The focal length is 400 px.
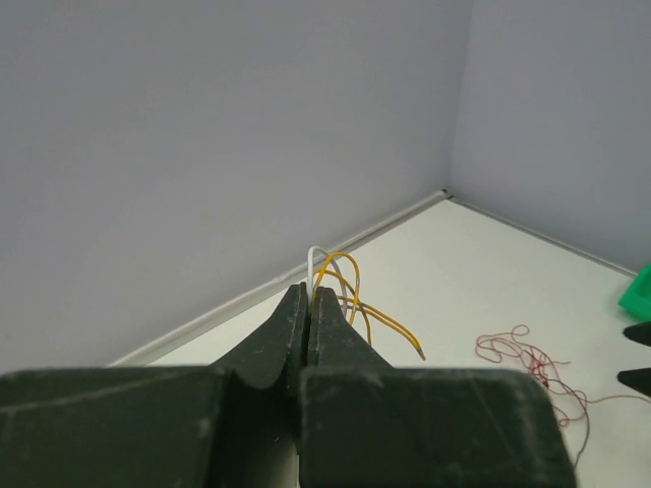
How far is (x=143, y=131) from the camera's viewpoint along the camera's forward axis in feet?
1.718

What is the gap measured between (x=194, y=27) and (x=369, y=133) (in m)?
0.394

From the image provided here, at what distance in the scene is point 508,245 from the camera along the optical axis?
2.798 feet

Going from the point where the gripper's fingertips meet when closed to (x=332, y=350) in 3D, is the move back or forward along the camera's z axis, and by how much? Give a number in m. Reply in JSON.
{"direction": "back", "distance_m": 0.063}

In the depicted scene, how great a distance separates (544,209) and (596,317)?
0.313m

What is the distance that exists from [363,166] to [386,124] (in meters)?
0.096

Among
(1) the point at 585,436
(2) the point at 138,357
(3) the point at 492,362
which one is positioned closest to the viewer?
(1) the point at 585,436

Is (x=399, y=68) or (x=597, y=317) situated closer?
(x=597, y=317)

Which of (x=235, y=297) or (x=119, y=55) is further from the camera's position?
(x=235, y=297)

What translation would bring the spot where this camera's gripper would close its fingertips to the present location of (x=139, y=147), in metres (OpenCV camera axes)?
(-0.246, -0.152, 0.380)

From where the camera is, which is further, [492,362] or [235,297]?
[235,297]

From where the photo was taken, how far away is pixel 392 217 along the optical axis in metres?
0.969

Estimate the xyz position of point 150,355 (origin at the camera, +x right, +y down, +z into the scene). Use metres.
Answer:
(-0.298, 0.177, 0.662)

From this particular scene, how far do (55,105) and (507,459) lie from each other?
55.9cm

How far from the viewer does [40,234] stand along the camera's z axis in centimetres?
49.7

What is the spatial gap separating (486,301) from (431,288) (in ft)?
0.328

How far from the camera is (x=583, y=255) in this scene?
2.740 feet

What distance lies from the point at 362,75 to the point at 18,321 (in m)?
0.661

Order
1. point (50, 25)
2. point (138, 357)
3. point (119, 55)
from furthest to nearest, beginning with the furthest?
point (138, 357)
point (119, 55)
point (50, 25)

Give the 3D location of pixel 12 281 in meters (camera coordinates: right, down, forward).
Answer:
(-0.402, 0.040, 0.501)

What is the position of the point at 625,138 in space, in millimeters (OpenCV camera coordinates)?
(550, -206, 730)

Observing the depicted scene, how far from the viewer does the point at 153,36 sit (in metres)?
0.480

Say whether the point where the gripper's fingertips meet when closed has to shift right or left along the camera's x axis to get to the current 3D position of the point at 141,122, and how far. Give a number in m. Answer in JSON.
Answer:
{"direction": "left", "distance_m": 0.238}

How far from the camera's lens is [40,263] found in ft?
1.681

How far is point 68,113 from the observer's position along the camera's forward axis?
46.0 centimetres

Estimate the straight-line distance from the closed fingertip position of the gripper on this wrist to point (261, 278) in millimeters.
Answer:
652

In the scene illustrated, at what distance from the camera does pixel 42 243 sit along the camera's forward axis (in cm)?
50.3
